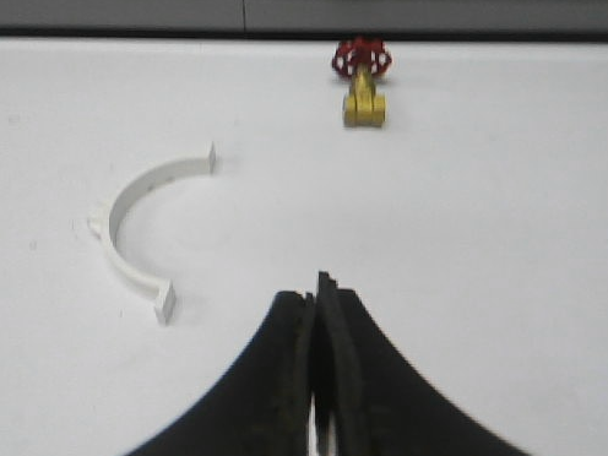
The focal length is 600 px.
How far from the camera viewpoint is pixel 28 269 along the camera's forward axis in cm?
41.0

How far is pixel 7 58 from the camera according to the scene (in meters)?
0.55

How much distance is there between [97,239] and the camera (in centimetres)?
42.6

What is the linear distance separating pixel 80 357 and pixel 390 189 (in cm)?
24.2

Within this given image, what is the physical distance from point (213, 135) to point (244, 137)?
25 mm

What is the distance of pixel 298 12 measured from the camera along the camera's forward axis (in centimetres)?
55.2

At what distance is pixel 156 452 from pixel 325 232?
0.36 m

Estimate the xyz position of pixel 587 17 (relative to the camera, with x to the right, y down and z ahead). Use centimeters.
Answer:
(26.7, -19.8, 55.5)

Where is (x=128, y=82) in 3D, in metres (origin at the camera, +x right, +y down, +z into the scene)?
(-0.156, -0.129, 0.532)

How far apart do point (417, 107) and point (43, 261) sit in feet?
1.04

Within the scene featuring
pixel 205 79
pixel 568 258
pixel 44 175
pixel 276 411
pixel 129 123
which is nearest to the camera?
pixel 276 411

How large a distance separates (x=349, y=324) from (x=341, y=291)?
18 millimetres

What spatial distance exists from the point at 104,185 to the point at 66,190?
1.08 inches

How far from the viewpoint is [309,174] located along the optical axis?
46.3 centimetres

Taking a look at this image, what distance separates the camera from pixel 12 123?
1.635 feet

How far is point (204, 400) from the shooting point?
82 millimetres

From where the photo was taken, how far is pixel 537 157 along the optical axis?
0.47m

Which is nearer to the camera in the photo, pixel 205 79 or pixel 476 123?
pixel 476 123

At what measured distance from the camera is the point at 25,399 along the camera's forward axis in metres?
0.35

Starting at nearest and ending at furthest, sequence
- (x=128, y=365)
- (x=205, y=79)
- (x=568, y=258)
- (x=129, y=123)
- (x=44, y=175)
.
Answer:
(x=128, y=365)
(x=568, y=258)
(x=44, y=175)
(x=129, y=123)
(x=205, y=79)

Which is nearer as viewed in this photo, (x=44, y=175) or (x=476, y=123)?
(x=44, y=175)

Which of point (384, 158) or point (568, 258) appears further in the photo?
point (384, 158)

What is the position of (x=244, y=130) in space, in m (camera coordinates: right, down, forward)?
(-0.049, -0.081, 0.494)
